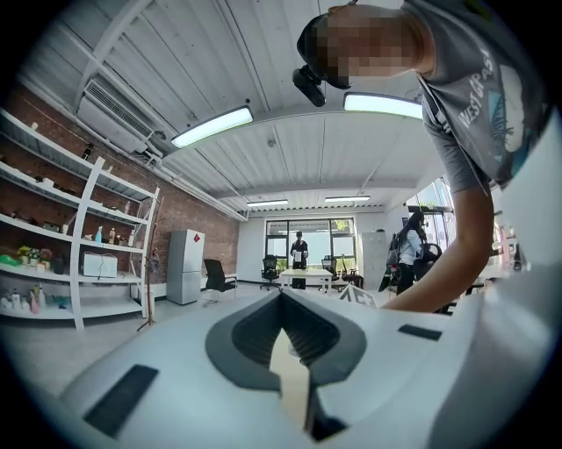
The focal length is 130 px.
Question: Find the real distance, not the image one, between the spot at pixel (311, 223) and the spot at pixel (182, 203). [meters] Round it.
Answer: 4.3

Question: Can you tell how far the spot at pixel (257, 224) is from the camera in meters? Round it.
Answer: 5.3

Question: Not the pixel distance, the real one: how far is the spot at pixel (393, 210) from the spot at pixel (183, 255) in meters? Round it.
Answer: 6.4

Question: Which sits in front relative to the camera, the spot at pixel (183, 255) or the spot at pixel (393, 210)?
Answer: spot at pixel (183, 255)

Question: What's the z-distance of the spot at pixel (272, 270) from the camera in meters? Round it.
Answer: 4.4

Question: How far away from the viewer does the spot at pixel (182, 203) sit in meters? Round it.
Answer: 2.8

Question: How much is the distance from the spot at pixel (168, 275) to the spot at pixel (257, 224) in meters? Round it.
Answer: 3.6

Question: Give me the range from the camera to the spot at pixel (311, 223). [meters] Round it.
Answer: 5.1

